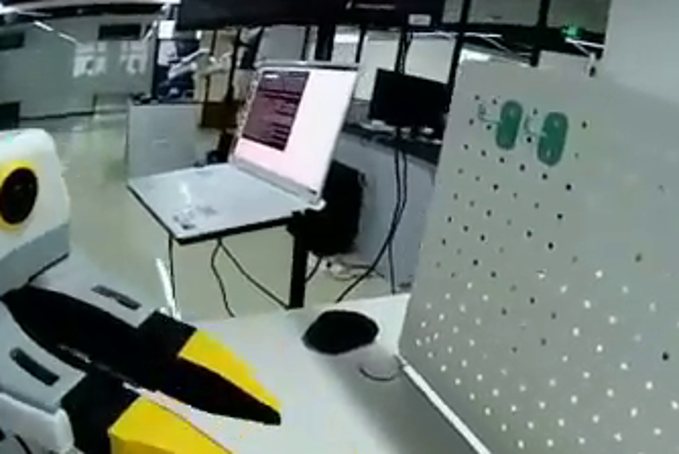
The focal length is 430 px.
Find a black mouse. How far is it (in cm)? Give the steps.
Pixel: (340, 330)
Edge pixels: (305, 331), (377, 331)
Apparent span = 377 - 305 = 72 px
Actual span ≈ 9.8 cm
Distance = focal length * actual span / apparent span = 430 * 9.8 / 72 = 58.5 cm
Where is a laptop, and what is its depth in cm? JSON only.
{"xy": [271, 178], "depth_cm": 79.2}
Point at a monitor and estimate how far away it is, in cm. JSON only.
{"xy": [299, 102], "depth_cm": 73.8}
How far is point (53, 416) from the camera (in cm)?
11.1
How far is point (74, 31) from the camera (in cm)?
404.3
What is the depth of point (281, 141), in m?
0.774
